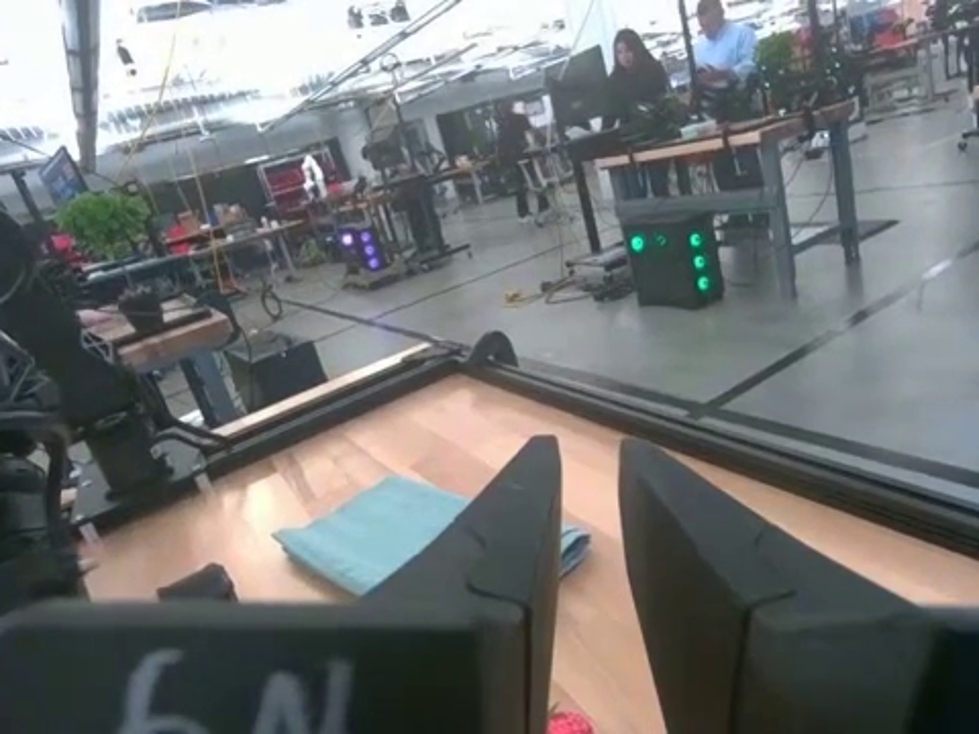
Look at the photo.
the teal cloth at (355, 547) forward distance from tips along the approach axis: 30 centimetres.
TCP vertical move in camera frame for the teal cloth: Down.
lateral move to align with the teal cloth: Left: 14 centimetres.
